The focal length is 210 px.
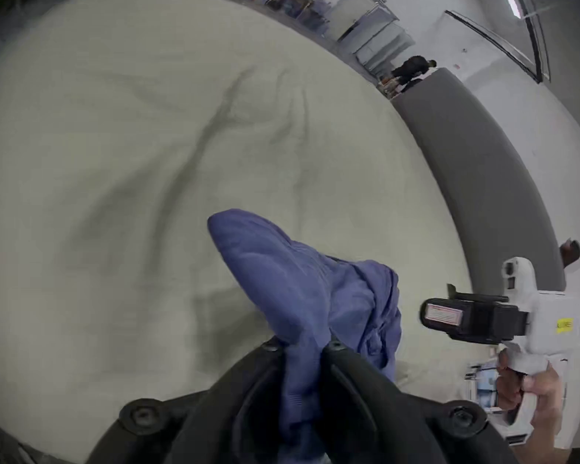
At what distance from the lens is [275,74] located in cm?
40.5

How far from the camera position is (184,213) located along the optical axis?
19.5 cm

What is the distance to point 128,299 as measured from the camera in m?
0.138

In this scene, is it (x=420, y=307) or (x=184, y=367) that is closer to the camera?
(x=184, y=367)

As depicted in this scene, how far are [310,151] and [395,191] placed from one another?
0.293m

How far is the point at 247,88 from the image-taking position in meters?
0.324

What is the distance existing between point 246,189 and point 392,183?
43.0 centimetres

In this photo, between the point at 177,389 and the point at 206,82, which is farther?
the point at 206,82

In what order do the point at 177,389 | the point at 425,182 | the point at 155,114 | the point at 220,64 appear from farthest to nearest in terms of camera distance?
the point at 425,182, the point at 220,64, the point at 155,114, the point at 177,389

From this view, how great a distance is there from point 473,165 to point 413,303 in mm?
915

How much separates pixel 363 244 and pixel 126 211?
330 millimetres

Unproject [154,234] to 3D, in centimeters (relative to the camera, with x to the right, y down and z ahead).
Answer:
(-12.6, 0.1, 17.0)

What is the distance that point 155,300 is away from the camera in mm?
151

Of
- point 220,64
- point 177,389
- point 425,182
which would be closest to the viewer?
point 177,389

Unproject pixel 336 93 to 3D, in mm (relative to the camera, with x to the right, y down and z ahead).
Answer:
(143, -446, 571)

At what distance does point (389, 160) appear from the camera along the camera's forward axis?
0.578 metres

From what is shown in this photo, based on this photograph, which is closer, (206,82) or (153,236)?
(153,236)

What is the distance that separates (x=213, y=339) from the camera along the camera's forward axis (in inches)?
6.52

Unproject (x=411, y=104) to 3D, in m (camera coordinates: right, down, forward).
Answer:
(0.785, -0.860, 1.073)

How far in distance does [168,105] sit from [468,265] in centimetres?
120.1

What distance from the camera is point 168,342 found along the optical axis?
0.143 meters

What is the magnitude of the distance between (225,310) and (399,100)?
160.5 cm

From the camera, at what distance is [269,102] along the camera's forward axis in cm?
34.4
